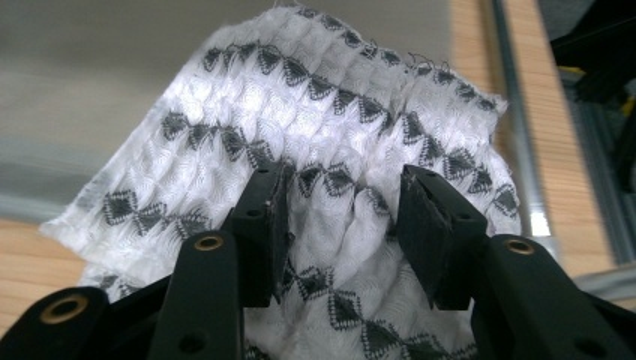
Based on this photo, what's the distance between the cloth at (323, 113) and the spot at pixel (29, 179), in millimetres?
Somewhere around 116 millimetres.
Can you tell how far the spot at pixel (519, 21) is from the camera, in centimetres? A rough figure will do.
I'd say 20 centimetres.
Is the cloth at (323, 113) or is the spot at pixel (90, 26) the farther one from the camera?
The more distant is the spot at pixel (90, 26).
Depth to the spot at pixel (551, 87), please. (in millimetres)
I'd say 168 millimetres.
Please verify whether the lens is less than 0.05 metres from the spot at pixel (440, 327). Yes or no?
No.
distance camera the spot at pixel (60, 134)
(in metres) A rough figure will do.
0.14 metres, roughly.
